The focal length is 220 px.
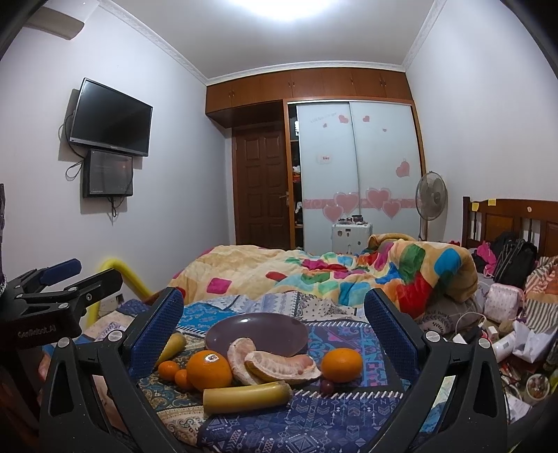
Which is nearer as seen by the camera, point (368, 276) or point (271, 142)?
point (368, 276)

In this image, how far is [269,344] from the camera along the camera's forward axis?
365 mm

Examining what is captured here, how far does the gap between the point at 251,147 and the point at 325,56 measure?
64.87 inches

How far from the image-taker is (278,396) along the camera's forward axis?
208 millimetres

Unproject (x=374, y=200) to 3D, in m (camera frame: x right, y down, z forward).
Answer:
(1.066, -0.326, 2.075)

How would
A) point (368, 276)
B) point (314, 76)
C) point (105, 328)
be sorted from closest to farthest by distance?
point (105, 328) < point (368, 276) < point (314, 76)

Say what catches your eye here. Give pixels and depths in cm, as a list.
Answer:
- small dark grape (327, 386): 23.0 cm

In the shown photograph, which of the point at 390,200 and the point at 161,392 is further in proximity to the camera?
the point at 390,200

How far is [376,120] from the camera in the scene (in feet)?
6.401

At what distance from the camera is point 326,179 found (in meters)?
2.194

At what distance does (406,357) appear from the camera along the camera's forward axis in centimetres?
6.3

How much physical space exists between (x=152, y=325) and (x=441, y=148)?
2.290m

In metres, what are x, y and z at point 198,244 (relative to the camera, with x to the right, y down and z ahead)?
(-0.825, 0.148, 2.317)

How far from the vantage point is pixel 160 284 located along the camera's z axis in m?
1.636

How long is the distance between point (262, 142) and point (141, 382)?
3049mm

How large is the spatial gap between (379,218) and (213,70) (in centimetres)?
263.4

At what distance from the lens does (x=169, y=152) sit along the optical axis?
1777mm

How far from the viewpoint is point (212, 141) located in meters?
2.615
